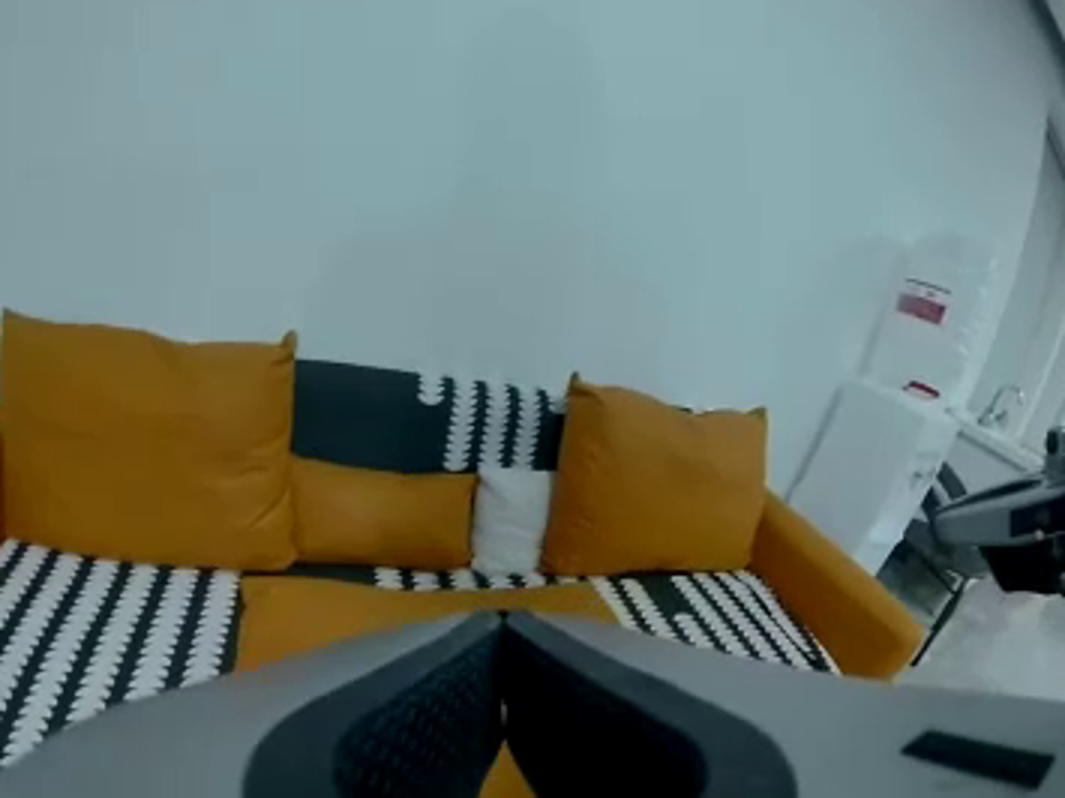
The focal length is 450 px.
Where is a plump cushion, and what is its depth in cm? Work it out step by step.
Position in the image: (355, 514)
Opposite edges: (379, 566), (385, 473)
Apparent size = sqrt((385 - 379)^2 + (566 - 473)^2) = 93 px
Physical size: about 16.1 cm
Depth = focal length * physical size / apparent size = 450 * 16.1 / 93 = 77.9 cm
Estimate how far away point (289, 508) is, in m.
0.678
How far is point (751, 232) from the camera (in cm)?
93.1
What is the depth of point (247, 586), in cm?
53.3
